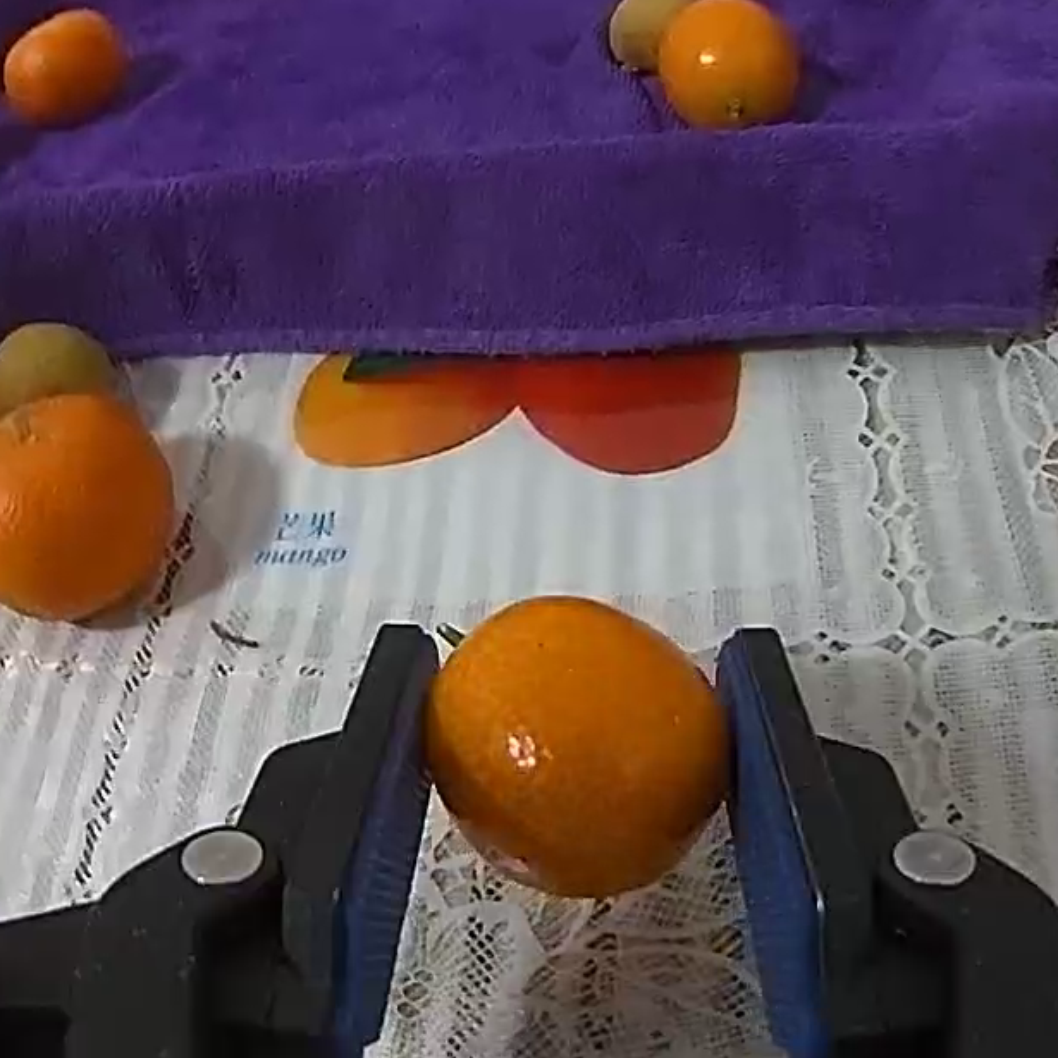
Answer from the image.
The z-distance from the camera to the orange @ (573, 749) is 0.096 meters.
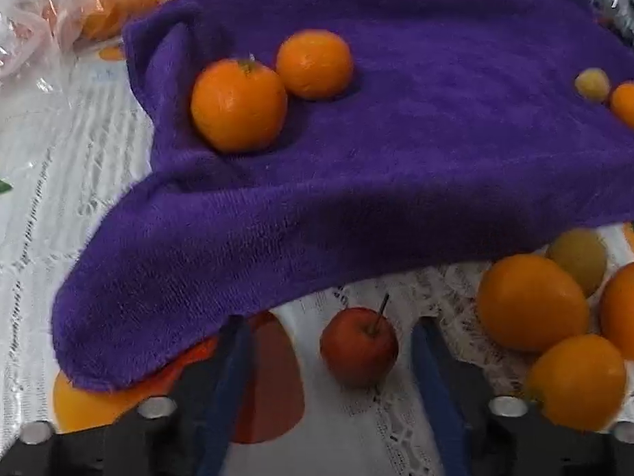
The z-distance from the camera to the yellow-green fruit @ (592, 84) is 0.234 meters.
